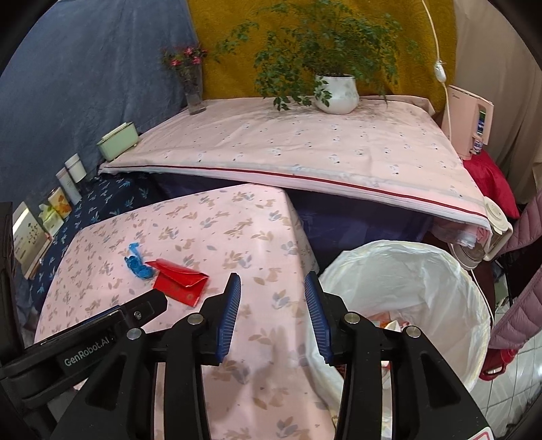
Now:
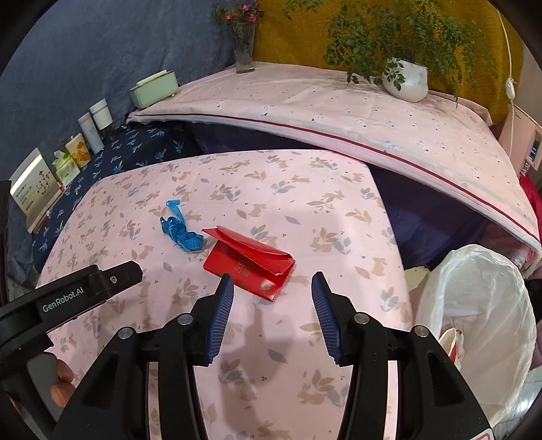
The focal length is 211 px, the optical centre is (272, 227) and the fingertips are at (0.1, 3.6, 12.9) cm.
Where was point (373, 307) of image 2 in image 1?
[265, 306]
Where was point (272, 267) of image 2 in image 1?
[188, 283]
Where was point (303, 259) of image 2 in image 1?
[216, 275]
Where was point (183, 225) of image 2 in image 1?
[138, 261]
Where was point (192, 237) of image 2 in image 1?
[143, 268]
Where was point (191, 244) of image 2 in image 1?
[144, 273]
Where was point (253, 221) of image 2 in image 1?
[185, 252]
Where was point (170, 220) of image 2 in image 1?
[131, 258]
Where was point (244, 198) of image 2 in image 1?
[180, 236]
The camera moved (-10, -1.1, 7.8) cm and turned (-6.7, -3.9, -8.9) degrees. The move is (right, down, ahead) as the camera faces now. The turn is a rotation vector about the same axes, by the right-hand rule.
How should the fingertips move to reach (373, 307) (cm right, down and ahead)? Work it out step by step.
In image 1: (265, 306)
Lens distortion: too large to triangulate
Depth ≈ 17.5 cm
Right of the camera ≈ 9.7 cm
Down from the camera ≈ 7.7 cm
From the fingertips = (right, down, depth) − fingertips = (9.7, 7.7, 17.5) − (0.1, 3.6, 12.9) = (9.6, 4.1, 4.6) cm
Between the fingers? no
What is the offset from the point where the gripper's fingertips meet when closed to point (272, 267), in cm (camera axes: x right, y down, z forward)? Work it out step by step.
In image 1: (188, 283)
Lens distortion: too large to triangulate
Depth ≈ 18.5 cm
Right of the camera = (x − centre x) × depth ÷ focal length = (272 − 272) × 18.5 ÷ 211 = 0.0 cm
Down from the camera = (y − centre y) × depth ÷ focal length = (267 − 227) × 18.5 ÷ 211 = 3.5 cm
From the fingertips = (right, down, depth) − fingertips = (0.0, 3.5, 18.5) − (0.1, 3.6, 12.9) = (-0.1, -0.1, 5.6) cm
Between the fingers? no
